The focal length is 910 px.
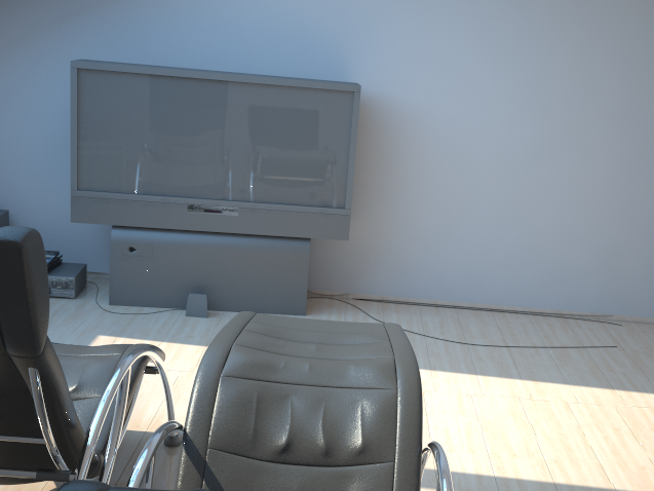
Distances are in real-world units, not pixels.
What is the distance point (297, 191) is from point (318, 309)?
807mm

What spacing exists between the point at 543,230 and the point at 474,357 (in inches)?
50.6

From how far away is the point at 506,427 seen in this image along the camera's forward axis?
425 centimetres

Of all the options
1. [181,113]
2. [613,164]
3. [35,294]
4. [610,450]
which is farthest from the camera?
[613,164]

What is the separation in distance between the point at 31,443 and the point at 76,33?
3895mm

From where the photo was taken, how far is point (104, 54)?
5937 mm

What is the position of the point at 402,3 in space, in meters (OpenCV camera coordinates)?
(0.48, -1.52, 5.78)

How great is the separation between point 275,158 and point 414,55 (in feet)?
3.71

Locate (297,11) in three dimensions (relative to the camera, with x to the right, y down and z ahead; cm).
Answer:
(-18, -146, 582)

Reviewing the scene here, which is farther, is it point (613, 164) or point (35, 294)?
point (613, 164)

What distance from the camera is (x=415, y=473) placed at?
104 inches

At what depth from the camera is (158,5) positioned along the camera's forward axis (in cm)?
585

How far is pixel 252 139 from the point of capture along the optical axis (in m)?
5.56

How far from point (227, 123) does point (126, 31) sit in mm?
979

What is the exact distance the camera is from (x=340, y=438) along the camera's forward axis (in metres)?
2.72

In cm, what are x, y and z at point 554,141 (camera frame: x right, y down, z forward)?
(149, -68, 592)

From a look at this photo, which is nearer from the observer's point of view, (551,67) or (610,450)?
(610,450)

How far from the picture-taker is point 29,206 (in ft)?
20.3

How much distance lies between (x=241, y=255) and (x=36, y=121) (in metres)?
1.64

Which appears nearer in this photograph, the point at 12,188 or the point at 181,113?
the point at 181,113

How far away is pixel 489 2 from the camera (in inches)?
227

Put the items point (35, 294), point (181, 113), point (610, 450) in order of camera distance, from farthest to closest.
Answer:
1. point (181, 113)
2. point (610, 450)
3. point (35, 294)

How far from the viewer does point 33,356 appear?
2192 millimetres
